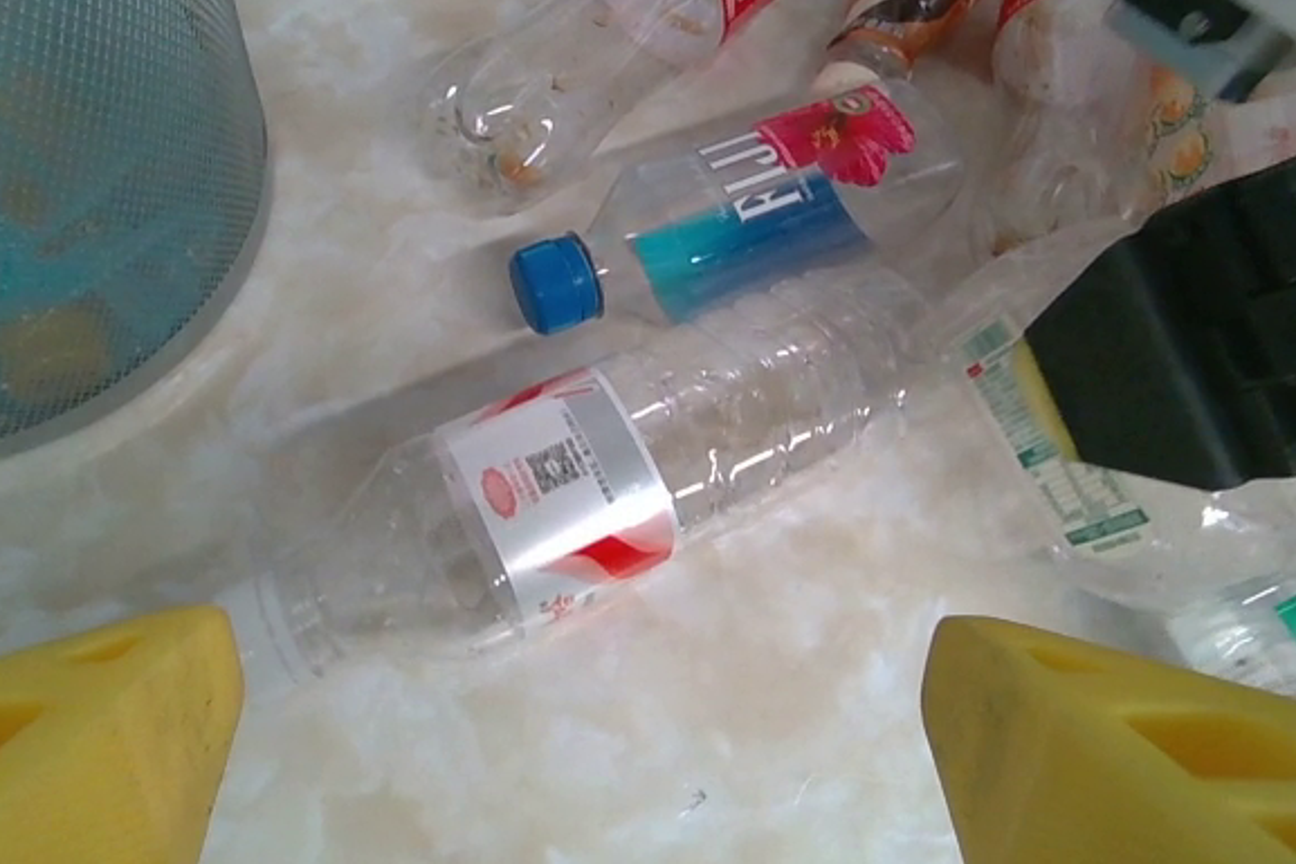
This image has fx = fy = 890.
Question: Camera's view: is rightward or leftward the way to push the blue-capped bottle near (x=847, y=176) so it ends up touching the blue cap near (x=553, y=272)?
Answer: Leftward

Question: If a robot misplaced the blue-capped bottle near (x=847, y=176) onto the blue cap near (x=553, y=272)'s location, which direction in the image fixes it, right or left?
Answer: Right

Question: Along a one-metre shelf, which could you line up fewer of, end to end: the blue-capped bottle near (x=847, y=176) or the blue cap near (x=553, y=272)?
Answer: The blue-capped bottle

